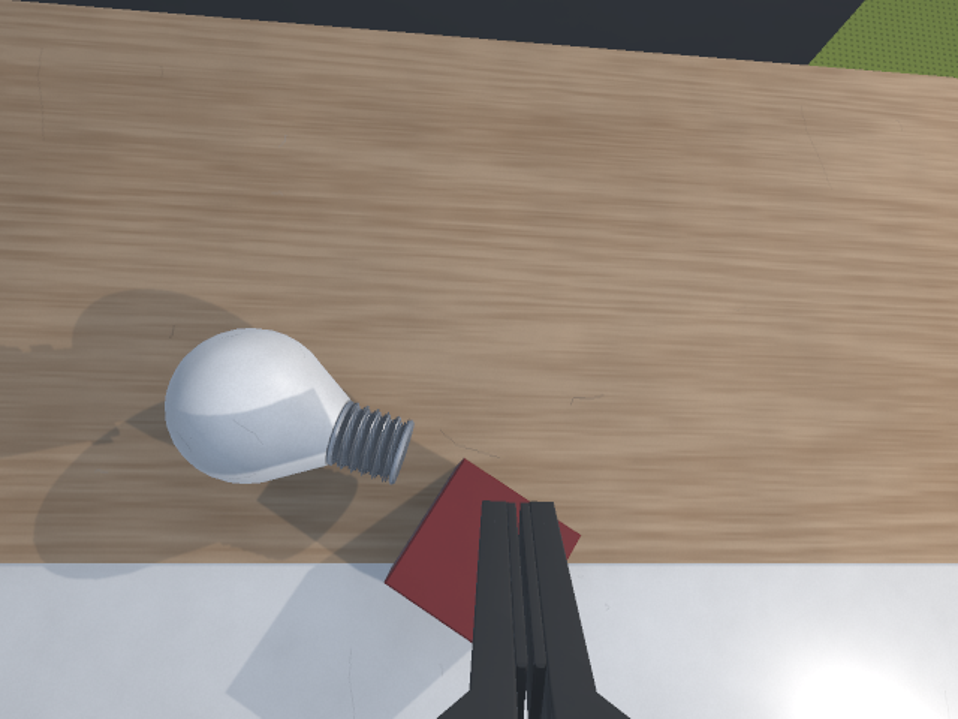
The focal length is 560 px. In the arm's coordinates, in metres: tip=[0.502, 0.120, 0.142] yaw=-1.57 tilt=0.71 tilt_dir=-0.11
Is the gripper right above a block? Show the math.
Block: at (454, 548)
Where the gripper would land, going straight down: (493, 522)
Gap right in the picture ~ -0.014 m
Gap up in the picture ~ -0.009 m
Picture right, in the arm's axes = (cos(yaw), sin(yaw)) = (cos(-1.57), sin(-1.57)) = (0.001, -1.000)
Picture up, in the arm's axes = (-sin(yaw), cos(yaw)) = (1.000, 0.001)
Move = gap right * picture right + gap up * picture up = -0.014 * (0.001, -1.000) + (-0.009) * (1.000, 0.001) = (-0.009, 0.014) m
New position = tip + move = (0.502, 0.120) + (-0.009, 0.014) = (0.493, 0.134) m
Distance to move = sqrt((-0.009)**2 + 0.014**2) = 0.017 m
Lined up (within 0.02 m)? 0.017 < 0.02, so yes
